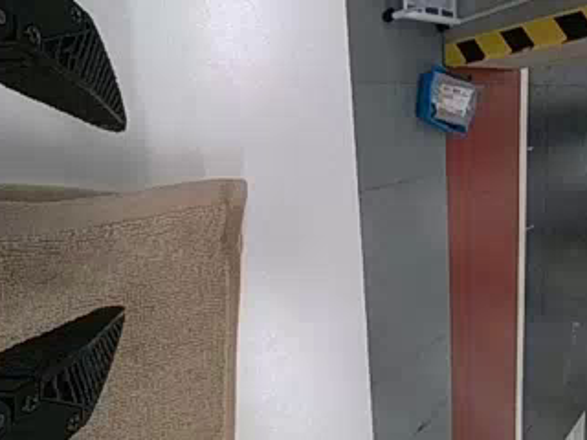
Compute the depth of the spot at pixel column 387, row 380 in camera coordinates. 178.1 centimetres.
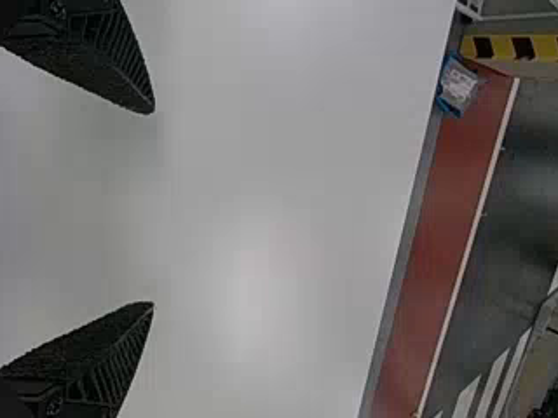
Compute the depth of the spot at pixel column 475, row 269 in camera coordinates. 296.0 centimetres.
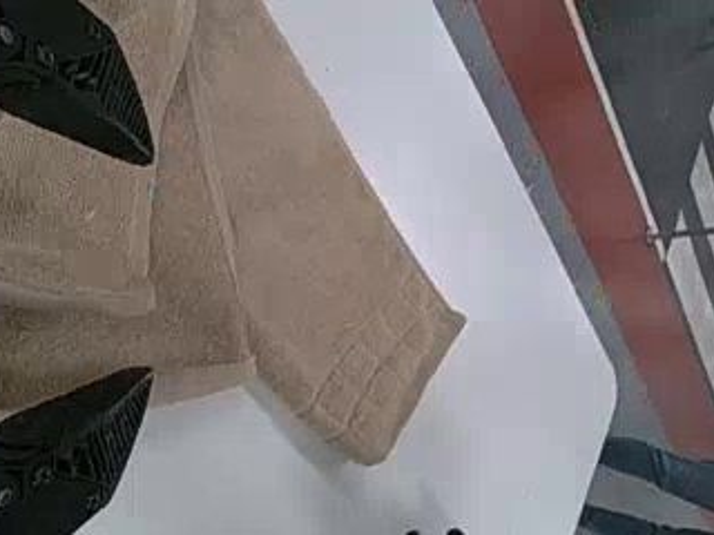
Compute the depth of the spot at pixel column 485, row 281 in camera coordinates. 48.1 centimetres.
